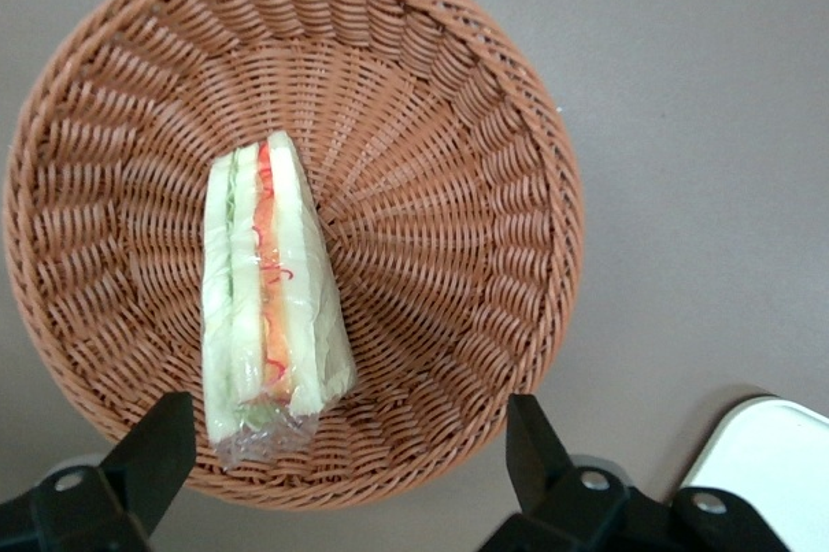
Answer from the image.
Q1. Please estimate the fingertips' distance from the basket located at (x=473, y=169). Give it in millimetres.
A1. 177 millimetres

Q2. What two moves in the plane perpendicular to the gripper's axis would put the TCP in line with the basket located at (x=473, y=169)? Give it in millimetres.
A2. 58 millimetres to the right; 64 millimetres up

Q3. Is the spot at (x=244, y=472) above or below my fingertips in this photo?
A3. below

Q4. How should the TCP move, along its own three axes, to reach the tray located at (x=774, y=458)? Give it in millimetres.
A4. 260 millimetres to the right; 123 millimetres down; 160 millimetres forward

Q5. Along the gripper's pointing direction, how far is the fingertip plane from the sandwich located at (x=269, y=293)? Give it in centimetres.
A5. 7 centimetres

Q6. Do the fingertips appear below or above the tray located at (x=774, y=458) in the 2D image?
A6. above

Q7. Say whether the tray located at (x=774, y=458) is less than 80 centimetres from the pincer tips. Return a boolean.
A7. true

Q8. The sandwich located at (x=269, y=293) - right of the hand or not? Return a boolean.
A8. false

